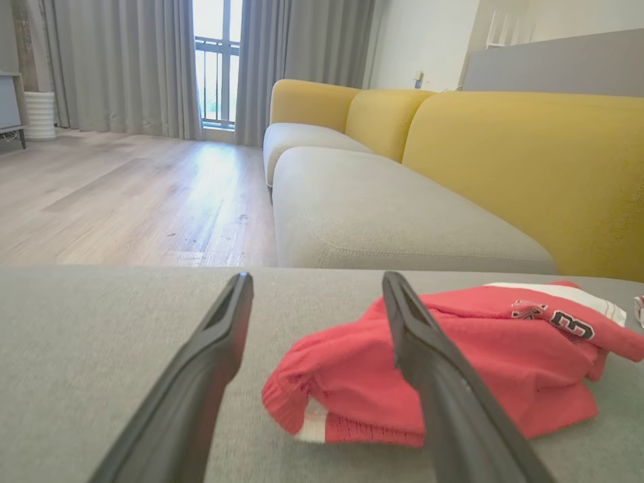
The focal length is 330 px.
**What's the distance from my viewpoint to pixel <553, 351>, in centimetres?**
Approximately 23.7 cm.

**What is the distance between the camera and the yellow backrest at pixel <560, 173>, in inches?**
Approximately 30.9 in.

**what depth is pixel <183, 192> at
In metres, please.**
Approximately 1.846 m.

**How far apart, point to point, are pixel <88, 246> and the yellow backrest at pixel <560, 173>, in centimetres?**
Approximately 145.3 cm.

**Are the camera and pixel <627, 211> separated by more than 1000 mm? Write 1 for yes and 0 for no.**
0

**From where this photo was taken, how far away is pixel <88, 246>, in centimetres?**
Approximately 114.8 cm.

